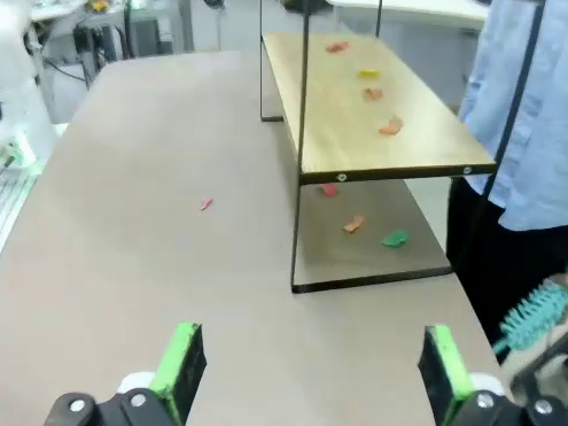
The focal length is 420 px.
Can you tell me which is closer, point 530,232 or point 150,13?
point 530,232

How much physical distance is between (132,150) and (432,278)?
1.702 feet

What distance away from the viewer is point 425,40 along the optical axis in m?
2.534

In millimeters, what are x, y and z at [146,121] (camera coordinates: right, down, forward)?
(-266, -177, 757)

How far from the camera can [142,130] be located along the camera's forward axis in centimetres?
72.8

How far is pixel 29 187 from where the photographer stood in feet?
2.691

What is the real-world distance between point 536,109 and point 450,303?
0.303m

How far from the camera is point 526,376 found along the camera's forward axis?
1144 millimetres

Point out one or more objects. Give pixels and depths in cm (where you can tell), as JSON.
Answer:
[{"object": "teal brush", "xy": [533, 314]}, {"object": "shelf", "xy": [372, 107], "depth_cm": 45.0}]

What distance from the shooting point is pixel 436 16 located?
1637 millimetres

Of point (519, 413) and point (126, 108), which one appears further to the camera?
point (126, 108)

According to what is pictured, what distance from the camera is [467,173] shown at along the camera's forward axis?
0.373 metres

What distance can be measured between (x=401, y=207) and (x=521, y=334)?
25.7 centimetres

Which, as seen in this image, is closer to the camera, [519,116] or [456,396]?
[456,396]

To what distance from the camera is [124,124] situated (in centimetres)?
74.6

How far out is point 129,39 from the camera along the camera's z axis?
2.059 m

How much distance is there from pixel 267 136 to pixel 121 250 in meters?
0.331

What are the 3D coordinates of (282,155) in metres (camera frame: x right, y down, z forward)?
(-0.002, -0.093, 0.666)
